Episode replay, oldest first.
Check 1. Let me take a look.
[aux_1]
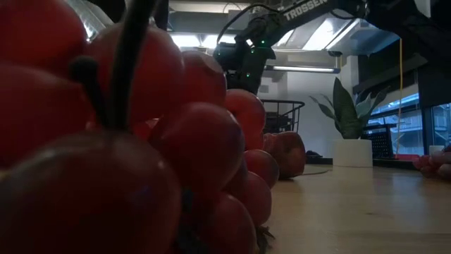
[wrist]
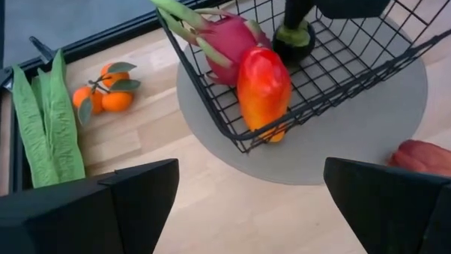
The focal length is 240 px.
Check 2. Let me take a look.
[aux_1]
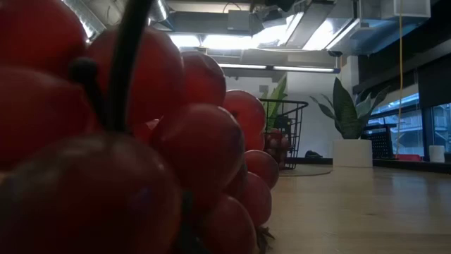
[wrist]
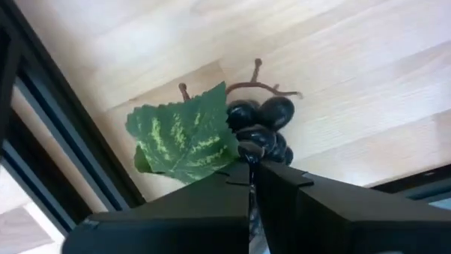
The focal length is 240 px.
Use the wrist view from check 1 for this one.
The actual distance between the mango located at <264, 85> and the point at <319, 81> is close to 15.0 centimetres.
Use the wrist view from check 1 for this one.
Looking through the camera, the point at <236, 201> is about 29.8 centimetres away.
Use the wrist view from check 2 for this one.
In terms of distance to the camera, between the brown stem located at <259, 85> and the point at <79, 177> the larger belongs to the point at <79, 177>.
